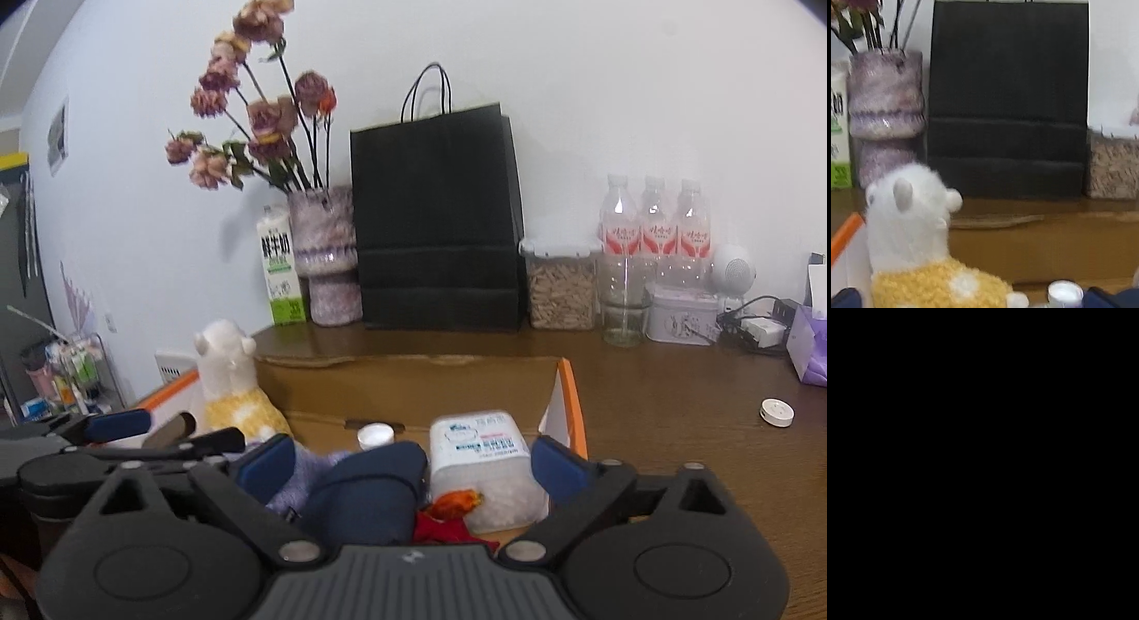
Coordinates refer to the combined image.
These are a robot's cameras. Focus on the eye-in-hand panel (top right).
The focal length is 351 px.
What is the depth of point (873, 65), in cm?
51.0
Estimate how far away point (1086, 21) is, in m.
0.470
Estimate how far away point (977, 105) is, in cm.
53.5
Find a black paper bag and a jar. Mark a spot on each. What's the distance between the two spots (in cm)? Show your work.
Black paper bag: pixel (1006, 97), depth ≈ 52.8 cm
Jar: pixel (1114, 161), depth ≈ 54.6 cm
Difference in the image plane ≈ 20.5 cm
Depth difference = 54.6 − 52.8 = 1.8 cm
Total distance = √(difference in the image plane² + depth difference²) = √(20.5² + 1.8²) = 20.6 cm
